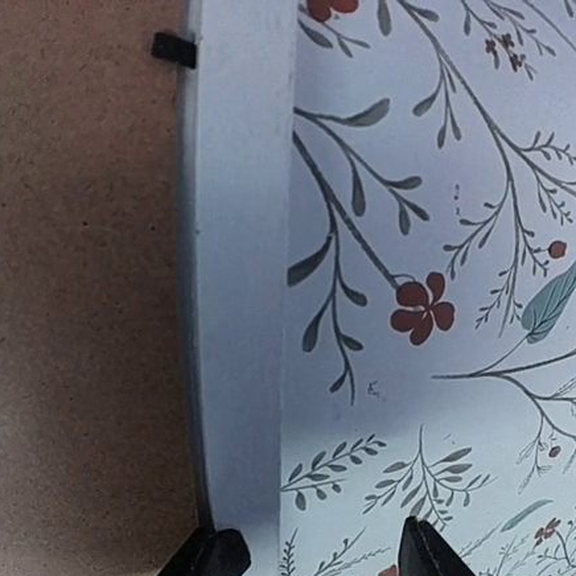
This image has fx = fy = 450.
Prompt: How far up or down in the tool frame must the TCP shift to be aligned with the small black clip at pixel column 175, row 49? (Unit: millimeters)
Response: up: 99

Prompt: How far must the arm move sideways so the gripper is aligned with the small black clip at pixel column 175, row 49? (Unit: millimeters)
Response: left: 21

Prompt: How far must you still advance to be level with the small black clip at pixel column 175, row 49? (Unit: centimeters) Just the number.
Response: 0.9

